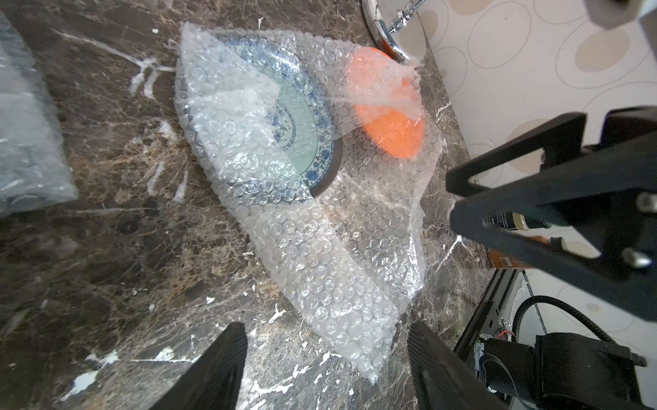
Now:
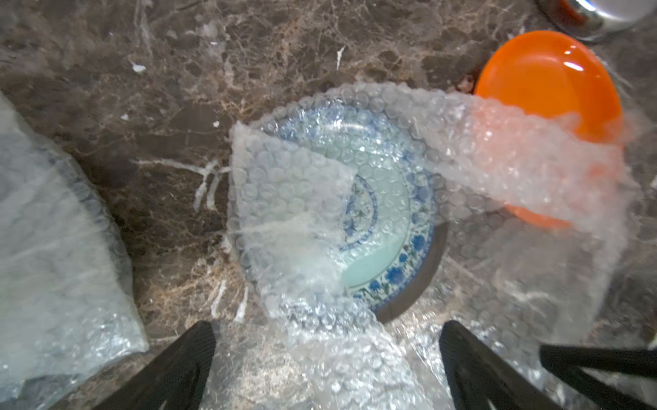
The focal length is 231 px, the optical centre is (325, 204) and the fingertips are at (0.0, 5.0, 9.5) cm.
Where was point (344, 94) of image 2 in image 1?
[268, 35]
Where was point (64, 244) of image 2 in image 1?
out of view
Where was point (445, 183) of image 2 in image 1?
[337, 111]
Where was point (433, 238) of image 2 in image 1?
[334, 150]
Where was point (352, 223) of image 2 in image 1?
[278, 133]
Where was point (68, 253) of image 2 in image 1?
out of view
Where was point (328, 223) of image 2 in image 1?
[264, 112]
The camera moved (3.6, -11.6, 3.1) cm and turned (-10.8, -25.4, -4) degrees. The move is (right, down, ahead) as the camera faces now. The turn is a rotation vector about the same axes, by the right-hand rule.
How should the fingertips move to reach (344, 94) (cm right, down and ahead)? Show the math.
Match in image 1: (268, 35)
Lens distortion: small
Without the rotation = (268, 35) rotated by (10.8, 25.4, 4) degrees = (388, -44)
Shift in y = -44 − 94 = -138 px
Pixels from centre = -44 − 204 = -248 px
Depth = (focal length × move down − pixels from centre × move ahead) / shift = (231 × (-11.6) − (-248) × 3.1) / (-138) = (-2679.6 − (-768.8)) / (-138) = -1910.8 / (-138) = 13.8 cm
Right of the camera ≈ 1.1 cm
Down from the camera ≈ -6.2 cm
Offset = (right, down, depth) − fingertips = (1.1, -6.2, 13.8) − (0.0, 5.0, 9.5) = (1.1, -11.2, 4.3) cm
If I closed now, would that point be between the fingertips? no
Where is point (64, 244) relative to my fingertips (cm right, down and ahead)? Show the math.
Match in image 1: out of view, so can't triangulate
Depth by eye ≈ 11.9 cm
Right of the camera ≈ -13.5 cm
Down from the camera ≈ 1.9 cm
Offset = (right, down, depth) − fingertips = (-13.5, 1.9, 11.9) − (0.0, 5.0, 9.5) = (-13.5, -3.1, 2.4) cm
If I closed now, would that point be between the fingertips? no
